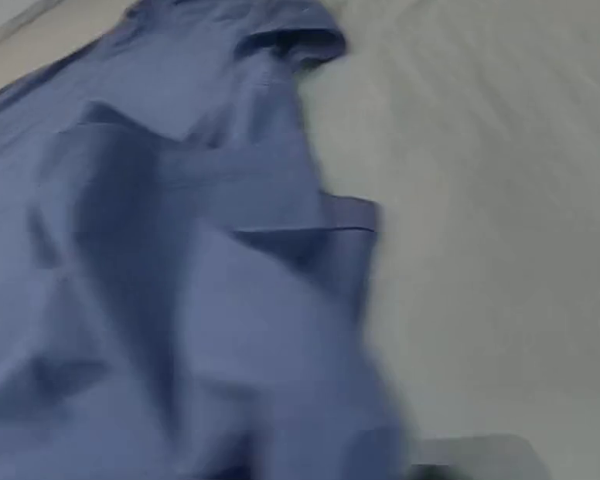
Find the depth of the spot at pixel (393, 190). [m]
Approx. 0.180 metres.
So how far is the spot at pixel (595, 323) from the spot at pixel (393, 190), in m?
Approx. 0.096 metres.
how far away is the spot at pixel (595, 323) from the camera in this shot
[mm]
Approx. 121 millimetres.
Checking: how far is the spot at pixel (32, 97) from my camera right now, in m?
Approx. 0.380 metres.
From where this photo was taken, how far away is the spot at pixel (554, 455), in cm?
Approx. 9.8 centimetres.
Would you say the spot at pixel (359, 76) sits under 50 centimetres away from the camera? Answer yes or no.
Yes.
